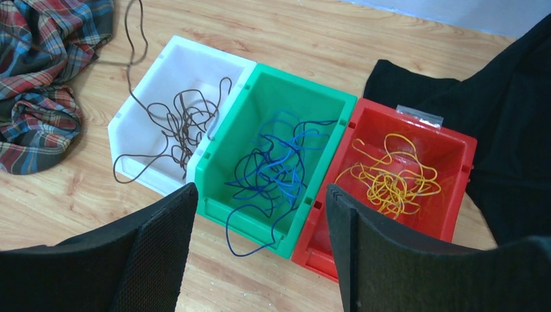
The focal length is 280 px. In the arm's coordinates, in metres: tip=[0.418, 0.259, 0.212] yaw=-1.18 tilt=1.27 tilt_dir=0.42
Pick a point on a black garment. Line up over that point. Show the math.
Black garment: at (492, 106)
Going straight down, the gripper lands at: (281, 231)
Offset right in the picture ~ 0.210 m
Offset up in the picture ~ 0.109 m
Picture right, in the arm's axes = (cos(yaw), sin(yaw)) = (cos(-1.18), sin(-1.18)) = (0.381, -0.925)
Picture up, in the arm's axes = (-sin(yaw), cos(yaw)) = (0.925, 0.381)
Move = offset right * picture right + offset up * picture up = 0.210 * (0.381, -0.925) + 0.109 * (0.925, 0.381) = (0.181, -0.153) m
Target = tip + move = (0.418, 0.259) + (0.181, -0.153) = (0.599, 0.106) m
Distance to move = sqrt(0.181**2 + (-0.153)**2) = 0.237 m
Already lined up (within 0.02 m)? 0.237 >= 0.02, so no
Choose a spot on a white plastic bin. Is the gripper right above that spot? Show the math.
White plastic bin: at (190, 66)
Going straight down, the gripper lands at: (281, 231)
Offset right in the picture ~ -0.121 m
Offset up in the picture ~ 0.213 m
Picture right, in the arm's axes = (cos(yaw), sin(yaw)) = (cos(-1.18), sin(-1.18)) = (0.381, -0.925)
Picture up, in the arm's axes = (-sin(yaw), cos(yaw)) = (0.925, 0.381)
Move = offset right * picture right + offset up * picture up = -0.121 * (0.381, -0.925) + 0.213 * (0.925, 0.381) = (0.151, 0.193) m
Target = tip + move = (0.418, 0.259) + (0.151, 0.193) = (0.569, 0.452) m
Distance to move = sqrt(0.151**2 + 0.193**2) = 0.245 m
Lined up (within 0.02 m)? 0.245 >= 0.02, so no
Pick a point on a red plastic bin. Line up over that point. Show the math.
Red plastic bin: at (444, 147)
Going straight down, the gripper lands at: (281, 231)
Offset right in the picture ~ 0.170 m
Offset up in the picture ~ 0.078 m
Picture right, in the arm's axes = (cos(yaw), sin(yaw)) = (cos(-1.18), sin(-1.18)) = (0.381, -0.925)
Picture up, in the arm's axes = (-sin(yaw), cos(yaw)) = (0.925, 0.381)
Move = offset right * picture right + offset up * picture up = 0.170 * (0.381, -0.925) + 0.078 * (0.925, 0.381) = (0.137, -0.128) m
Target = tip + move = (0.418, 0.259) + (0.137, -0.128) = (0.555, 0.131) m
Distance to move = sqrt(0.137**2 + (-0.128)**2) = 0.187 m
Already lined up (within 0.02 m)? 0.187 >= 0.02, so no
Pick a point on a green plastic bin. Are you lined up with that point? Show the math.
Green plastic bin: at (276, 91)
Going straight down, the gripper lands at: (281, 231)
Offset right in the picture ~ -0.004 m
Offset up in the picture ~ 0.161 m
Picture right, in the arm's axes = (cos(yaw), sin(yaw)) = (cos(-1.18), sin(-1.18)) = (0.381, -0.925)
Picture up, in the arm's axes = (-sin(yaw), cos(yaw)) = (0.925, 0.381)
Move = offset right * picture right + offset up * picture up = -0.004 * (0.381, -0.925) + 0.161 * (0.925, 0.381) = (0.147, 0.065) m
Target = tip + move = (0.418, 0.259) + (0.147, 0.065) = (0.565, 0.324) m
Distance to move = sqrt(0.147**2 + 0.065**2) = 0.161 m
Lined up (within 0.02 m)? 0.161 >= 0.02, so no
